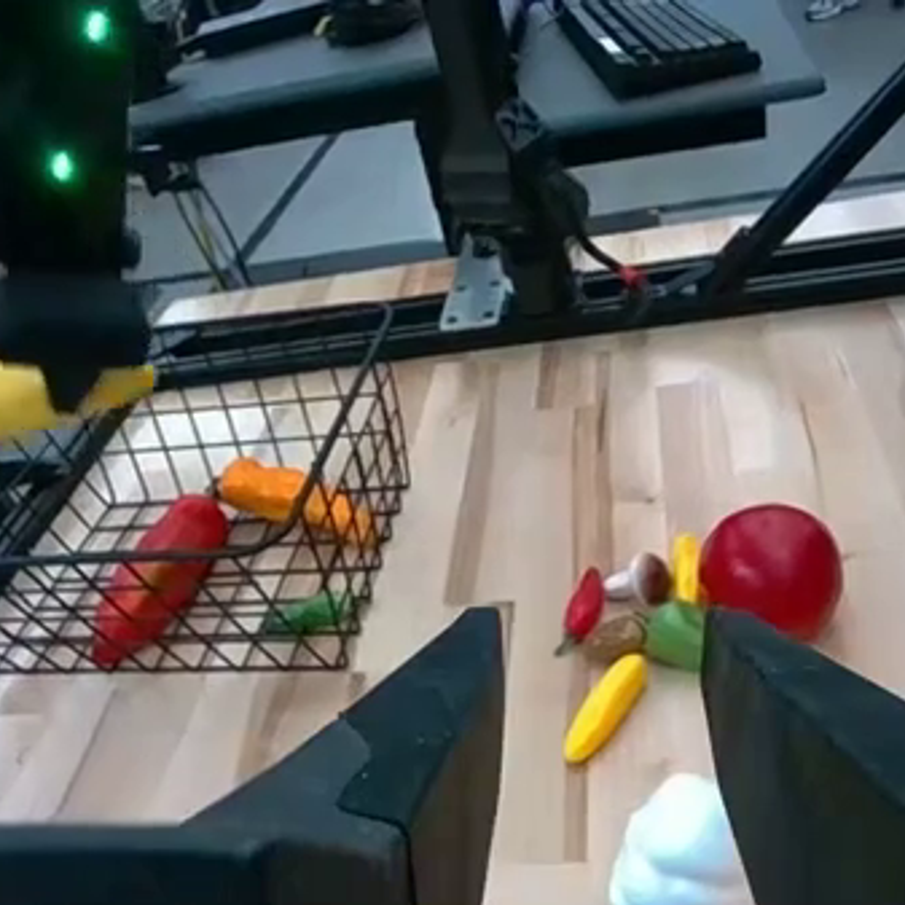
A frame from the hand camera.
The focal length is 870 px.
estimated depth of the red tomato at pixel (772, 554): 16.1 inches
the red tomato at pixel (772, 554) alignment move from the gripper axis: right: 4.1 inches, down: 4.4 inches
